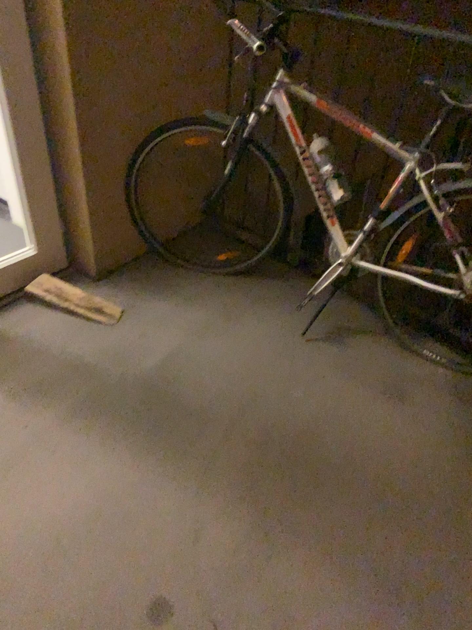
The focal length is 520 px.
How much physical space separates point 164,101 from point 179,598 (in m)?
1.78

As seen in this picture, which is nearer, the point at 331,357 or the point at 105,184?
the point at 331,357

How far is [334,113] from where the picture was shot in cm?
175

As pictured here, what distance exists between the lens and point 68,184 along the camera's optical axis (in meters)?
2.00

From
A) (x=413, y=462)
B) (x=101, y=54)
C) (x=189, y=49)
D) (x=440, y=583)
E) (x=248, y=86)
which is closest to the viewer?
(x=440, y=583)

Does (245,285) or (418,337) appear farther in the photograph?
(245,285)

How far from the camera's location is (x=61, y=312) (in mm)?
2045

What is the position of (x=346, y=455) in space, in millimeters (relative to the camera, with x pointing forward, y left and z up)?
(1579, -337, -443)

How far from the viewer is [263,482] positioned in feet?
4.88

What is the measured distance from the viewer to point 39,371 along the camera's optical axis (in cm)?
179

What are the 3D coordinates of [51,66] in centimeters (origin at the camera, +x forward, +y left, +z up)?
(178, 62, 82)

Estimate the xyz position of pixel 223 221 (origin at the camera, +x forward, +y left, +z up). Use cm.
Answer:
(268, 6, 44)

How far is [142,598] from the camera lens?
1231 millimetres

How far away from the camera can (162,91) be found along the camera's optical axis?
210 centimetres

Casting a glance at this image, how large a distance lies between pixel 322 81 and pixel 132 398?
2203 millimetres

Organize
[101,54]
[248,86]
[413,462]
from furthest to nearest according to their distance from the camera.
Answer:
[248,86] → [101,54] → [413,462]

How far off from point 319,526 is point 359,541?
0.35 feet

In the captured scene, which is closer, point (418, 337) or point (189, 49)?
point (418, 337)

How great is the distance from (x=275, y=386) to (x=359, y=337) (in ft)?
1.48

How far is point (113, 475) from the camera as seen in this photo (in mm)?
1486

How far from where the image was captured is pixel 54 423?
63.8 inches

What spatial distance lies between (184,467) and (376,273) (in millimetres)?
939

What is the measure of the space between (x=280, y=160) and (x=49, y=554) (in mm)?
1569
